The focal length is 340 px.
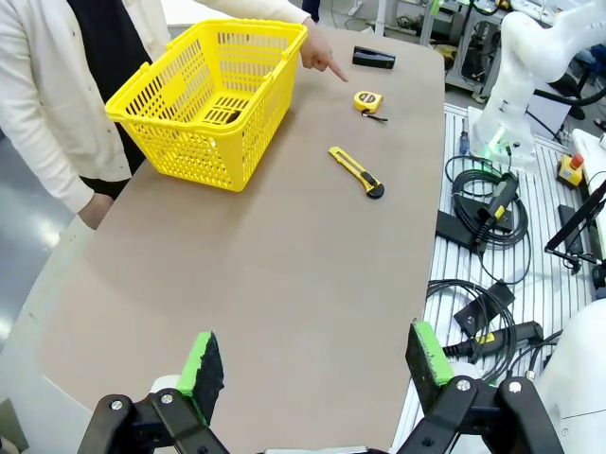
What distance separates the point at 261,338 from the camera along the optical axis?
47.9 cm

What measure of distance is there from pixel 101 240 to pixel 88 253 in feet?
0.115

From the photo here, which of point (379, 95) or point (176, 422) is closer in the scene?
point (176, 422)

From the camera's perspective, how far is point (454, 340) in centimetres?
60.6

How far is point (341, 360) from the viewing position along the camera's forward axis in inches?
18.13

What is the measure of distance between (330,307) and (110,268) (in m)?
0.383

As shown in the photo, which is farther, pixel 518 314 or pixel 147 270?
pixel 518 314

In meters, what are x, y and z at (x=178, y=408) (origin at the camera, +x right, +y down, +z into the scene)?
(-0.035, 0.051, 0.085)

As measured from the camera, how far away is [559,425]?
0.263 meters

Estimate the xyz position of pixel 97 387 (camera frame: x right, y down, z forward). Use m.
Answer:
(-0.318, 0.245, 0.427)

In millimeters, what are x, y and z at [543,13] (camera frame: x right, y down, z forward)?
(1623, -1448, 1521)

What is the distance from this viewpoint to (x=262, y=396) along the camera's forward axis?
0.434 m

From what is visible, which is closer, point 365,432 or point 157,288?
point 365,432

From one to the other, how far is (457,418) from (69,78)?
29.19 inches

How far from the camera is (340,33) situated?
0.959m

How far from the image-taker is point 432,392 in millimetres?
101

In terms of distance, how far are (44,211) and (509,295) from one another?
2363mm

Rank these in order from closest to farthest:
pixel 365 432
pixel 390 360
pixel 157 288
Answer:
pixel 365 432 < pixel 390 360 < pixel 157 288

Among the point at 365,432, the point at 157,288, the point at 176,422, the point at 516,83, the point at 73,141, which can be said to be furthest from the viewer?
the point at 516,83

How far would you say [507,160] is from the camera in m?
0.829

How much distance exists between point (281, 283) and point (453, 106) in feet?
2.834

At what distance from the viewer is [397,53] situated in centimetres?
89.8

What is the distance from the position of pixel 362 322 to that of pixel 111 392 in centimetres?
40.1
